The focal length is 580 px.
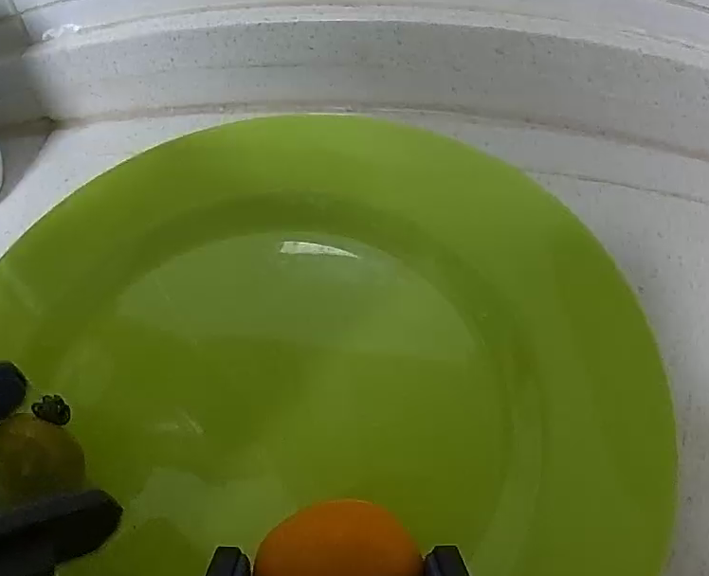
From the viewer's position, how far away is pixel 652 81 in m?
0.195

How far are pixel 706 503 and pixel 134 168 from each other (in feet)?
0.699

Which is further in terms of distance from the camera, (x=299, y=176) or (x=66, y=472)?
(x=299, y=176)

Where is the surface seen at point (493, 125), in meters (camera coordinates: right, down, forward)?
(0.055, -0.067, 0.226)

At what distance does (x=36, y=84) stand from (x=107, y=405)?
0.182 m

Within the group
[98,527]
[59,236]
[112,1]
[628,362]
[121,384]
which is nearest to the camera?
[98,527]

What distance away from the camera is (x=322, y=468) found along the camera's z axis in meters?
0.143

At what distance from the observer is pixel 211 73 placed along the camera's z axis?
9.21 inches

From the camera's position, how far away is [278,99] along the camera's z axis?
9.46 inches

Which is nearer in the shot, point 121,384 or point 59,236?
point 121,384

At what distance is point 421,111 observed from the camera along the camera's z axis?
23.2 cm

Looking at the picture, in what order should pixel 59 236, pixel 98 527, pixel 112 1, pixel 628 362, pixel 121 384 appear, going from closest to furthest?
pixel 98 527 → pixel 628 362 → pixel 121 384 → pixel 59 236 → pixel 112 1

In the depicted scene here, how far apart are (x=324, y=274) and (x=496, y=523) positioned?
90mm

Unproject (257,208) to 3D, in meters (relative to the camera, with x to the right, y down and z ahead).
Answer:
(-0.032, -0.027, 0.193)

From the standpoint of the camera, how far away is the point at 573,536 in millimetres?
118

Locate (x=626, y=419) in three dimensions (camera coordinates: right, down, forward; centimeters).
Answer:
(6.7, 3.0, 13.0)

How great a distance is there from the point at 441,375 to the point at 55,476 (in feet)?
0.348

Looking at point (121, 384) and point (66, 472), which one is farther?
point (121, 384)

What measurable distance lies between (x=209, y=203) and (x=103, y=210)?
3.8 centimetres

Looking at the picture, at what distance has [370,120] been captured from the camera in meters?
0.197

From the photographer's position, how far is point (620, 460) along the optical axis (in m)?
0.125

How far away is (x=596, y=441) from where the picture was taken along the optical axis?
0.426 ft

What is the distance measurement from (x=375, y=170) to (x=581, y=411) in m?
0.100
